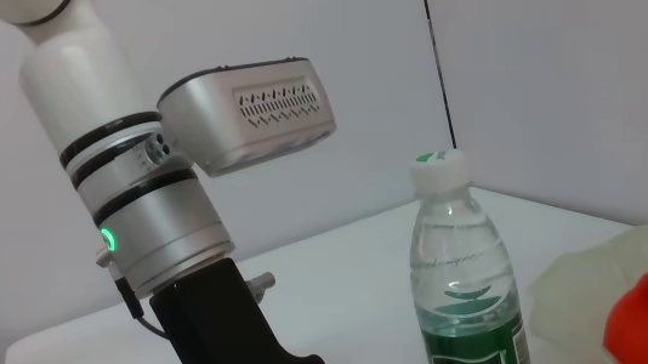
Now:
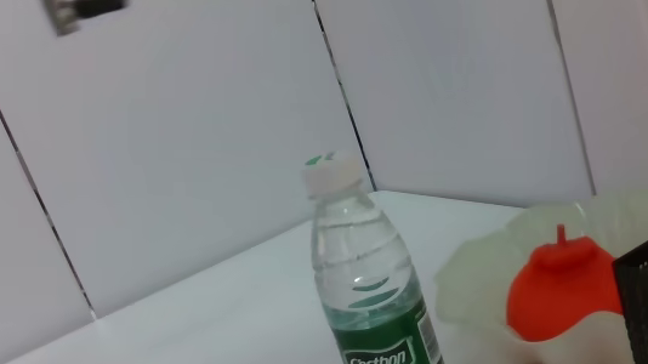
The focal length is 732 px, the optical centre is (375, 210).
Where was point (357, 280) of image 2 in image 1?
[453, 285]
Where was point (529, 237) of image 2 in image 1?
[634, 257]
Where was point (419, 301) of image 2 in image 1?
[516, 314]
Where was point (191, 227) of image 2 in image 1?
[280, 204]
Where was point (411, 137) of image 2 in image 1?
[511, 137]
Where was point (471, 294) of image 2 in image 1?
[567, 311]
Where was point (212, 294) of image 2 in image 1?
[296, 273]
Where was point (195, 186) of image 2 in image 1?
[289, 164]
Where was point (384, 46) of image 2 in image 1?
[493, 41]
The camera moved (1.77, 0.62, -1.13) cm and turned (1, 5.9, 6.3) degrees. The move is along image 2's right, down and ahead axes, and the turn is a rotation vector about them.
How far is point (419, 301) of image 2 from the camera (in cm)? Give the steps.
In image 1: (516, 314)
Lens distortion: small
With the camera's turn undone = (516, 314) rotated by (-1, -5.9, -6.3) degrees = (451, 314)
Disparity in x = 451 - 419 = 32 px
Pixels from centre = 451 - 375 = 76 px
Depth = (focal length * move right - pixels from centre * move ahead) / disparity = (732 * 1.77 - 76 * (-1.13)) / 32 = (1295.64 - (-85.88)) / 32 = 1381.52 / 32 = 43.2 cm
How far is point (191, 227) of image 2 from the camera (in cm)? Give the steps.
In image 1: (280, 204)
Lens distortion: small
With the camera's turn undone = (280, 204) rotated by (-1, -5.9, -6.3) degrees = (203, 232)
Disparity in x = 203 - 191 = 12 px
Pixels from centre = 203 - 375 = -172 px
Depth = (focal length * move right - pixels from centre * move ahead) / disparity = (732 * 1.77 - (-172) * (-1.13)) / 12 = (1295.64 - 194.36) / 12 = 1101.28 / 12 = 91.8 cm
